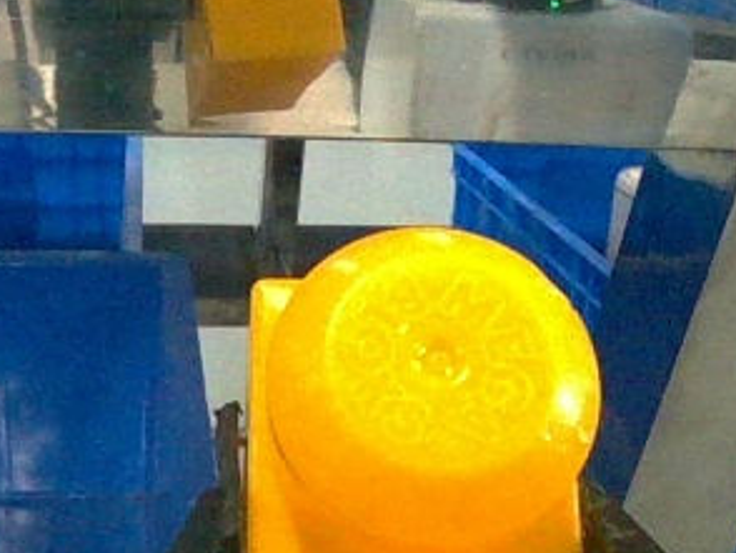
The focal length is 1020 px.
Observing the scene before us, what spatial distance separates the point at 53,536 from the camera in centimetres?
60.4

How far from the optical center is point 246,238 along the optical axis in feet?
3.490

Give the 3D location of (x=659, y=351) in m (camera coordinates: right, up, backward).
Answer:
(0.065, -0.017, -0.232)

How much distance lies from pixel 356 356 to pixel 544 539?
2.2cm

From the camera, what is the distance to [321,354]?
7.7cm

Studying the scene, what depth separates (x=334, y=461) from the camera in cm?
7.5

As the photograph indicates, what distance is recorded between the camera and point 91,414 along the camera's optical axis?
2.039 feet

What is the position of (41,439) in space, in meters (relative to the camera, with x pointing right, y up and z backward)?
(-0.205, -0.102, -0.623)

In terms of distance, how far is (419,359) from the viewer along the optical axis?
0.077 meters

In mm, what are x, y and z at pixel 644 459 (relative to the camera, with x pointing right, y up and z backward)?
(65, -43, -241)

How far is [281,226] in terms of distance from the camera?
41.36 inches

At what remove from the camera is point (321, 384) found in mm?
75

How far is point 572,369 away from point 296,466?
0.022 m

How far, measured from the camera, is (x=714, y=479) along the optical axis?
0.248 meters
